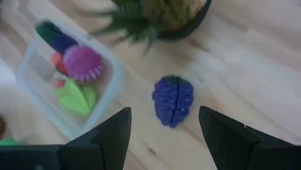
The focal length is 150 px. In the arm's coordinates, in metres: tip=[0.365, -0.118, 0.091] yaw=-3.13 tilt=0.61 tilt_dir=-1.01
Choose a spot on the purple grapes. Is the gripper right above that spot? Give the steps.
Purple grapes: pixel (173, 100)
Where the gripper would land: (181, 110)
Error right in the image ≈ -0.006 m
Error up in the image ≈ 0.011 m
Image right, in the arm's axes = (cos(yaw), sin(yaw)) = (cos(-3.13), sin(-3.13)) = (-1.000, -0.012)
Image up, in the arm's axes = (-sin(yaw), cos(yaw)) = (0.012, -1.000)
Move = error right × image right + error up × image up = -0.006 × (-1.000, -0.012) + 0.011 × (0.012, -1.000) = (0.006, -0.011) m
New position = tip + move = (0.365, -0.118) + (0.006, -0.011) = (0.371, -0.129) m
Length of the move = √(0.006² + (-0.011)²) = 0.013 m
Lined up (within 0.02 m)? 0.013 < 0.02, so yes
